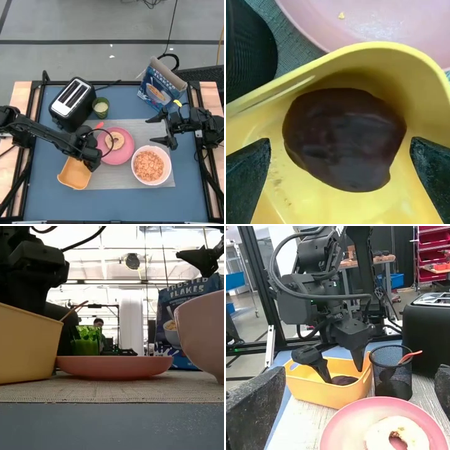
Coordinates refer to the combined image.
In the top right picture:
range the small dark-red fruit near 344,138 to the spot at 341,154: 0.9 cm
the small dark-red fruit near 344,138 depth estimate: 11.1 cm
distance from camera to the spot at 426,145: 9.7 cm
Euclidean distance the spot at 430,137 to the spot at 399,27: 8.1 cm
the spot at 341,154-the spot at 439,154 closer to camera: The spot at 439,154
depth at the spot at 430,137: 12.2 cm
